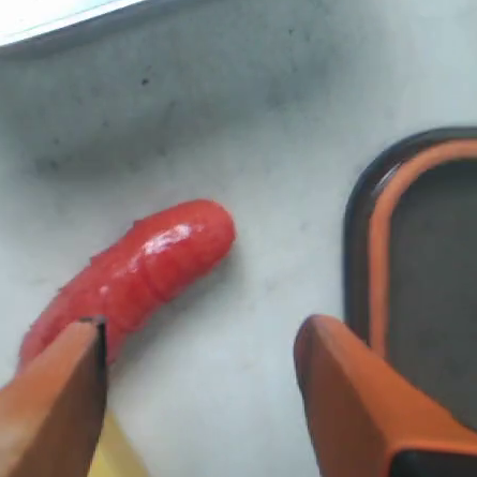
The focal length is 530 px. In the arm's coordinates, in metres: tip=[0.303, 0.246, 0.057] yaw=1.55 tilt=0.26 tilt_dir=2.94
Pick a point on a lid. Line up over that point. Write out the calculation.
Lid: pixel (470, 270)
Where the gripper would land: (196, 283)
Error right in the picture ≈ 0.106 m
Error up in the picture ≈ 0.004 m
Picture right, in the arm's axes = (cos(yaw), sin(yaw)) = (cos(1.55), sin(1.55)) = (0.021, 1.000)
Picture up, in the arm's axes = (-sin(yaw), cos(yaw)) = (-1.000, 0.021)
Move = error right × picture right + error up × picture up = 0.106 × (0.021, 1.000) + 0.004 × (-1.000, 0.021) = (-0.002, 0.106) m
New position = tip + move = (0.303, 0.246) + (-0.002, 0.106) = (0.301, 0.352) m
Distance to move = √((-0.002)² + 0.106²) = 0.106 m
Already lined up (within 0.02 m)? 0.106 ≥ 0.02, so no
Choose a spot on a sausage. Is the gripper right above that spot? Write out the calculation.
Sausage: pixel (139, 272)
Where the gripper would land: (196, 283)
Error right in the picture ≈ -0.018 m
Error up in the picture ≈ 0.009 m
Picture right, in the arm's axes = (cos(yaw), sin(yaw)) = (cos(1.55), sin(1.55)) = (0.021, 1.000)
Picture up, in the arm's axes = (-sin(yaw), cos(yaw)) = (-1.000, 0.021)
Move = error right × picture right + error up × picture up = -0.018 × (0.021, 1.000) + 0.009 × (-1.000, 0.021) = (-0.009, -0.018) m
New position = tip + move = (0.303, 0.246) + (-0.009, -0.018) = (0.294, 0.228) m
Distance to move = √((-0.009)² + (-0.018)²) = 0.02012 m
Lined up (within 0.02 m)? 0.02012 ≥ 0.02, so no
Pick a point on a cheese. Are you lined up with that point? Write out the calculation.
Cheese: pixel (121, 465)
Where the gripper would land: (196, 283)
Error right in the picture ≈ -0.024 m
Error up in the picture ≈ -0.057 m
Picture right, in the arm's axes = (cos(yaw), sin(yaw)) = (cos(1.55), sin(1.55)) = (0.021, 1.000)
Picture up, in the arm's axes = (-sin(yaw), cos(yaw)) = (-1.000, 0.021)
Move = error right × picture right + error up × picture up = -0.024 × (0.021, 1.000) + (-0.057) × (-1.000, 0.021) = (0.056, -0.025) m
New position = tip + move = (0.303, 0.246) + (0.056, -0.025) = (0.359, 0.221) m
Distance to move = √(0.056² + (-0.025)²) = 0.061 m
Lined up (within 0.02 m)? 0.061 ≥ 0.02, so no
